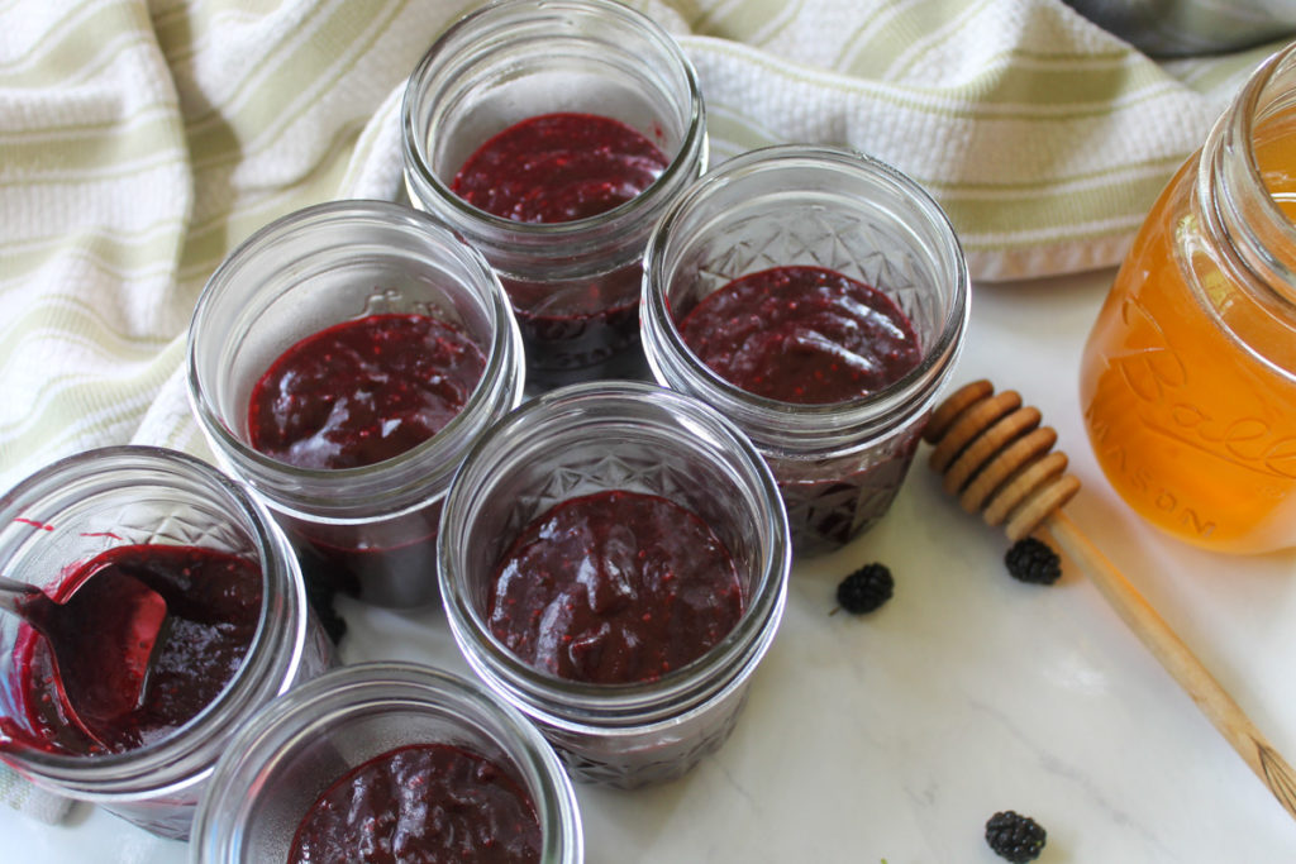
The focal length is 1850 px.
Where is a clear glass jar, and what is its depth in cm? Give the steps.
Location: (844, 242)
Edge pixels: (773, 149), (863, 530)
Span in pixels = √((863 - 773)² + (530 - 149)²) = 391 px
Actual span ≈ 8.7 cm
Depth = focal length · actual span / span in pixels = 1850 · 8.7 / 391 = 41.2 cm
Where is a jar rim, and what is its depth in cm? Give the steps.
Location: (624, 695)
Edge pixels: (506, 418), (704, 705)
Span in pixels = √((704 - 506)² + (705 - 418)²) = 349 px
Actual span ≈ 6.8 cm
Depth = focal length · actual span / span in pixels = 1850 · 6.8 / 349 = 36.0 cm
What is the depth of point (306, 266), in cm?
42.5
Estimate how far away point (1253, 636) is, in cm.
43.5
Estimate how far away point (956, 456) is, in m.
0.441
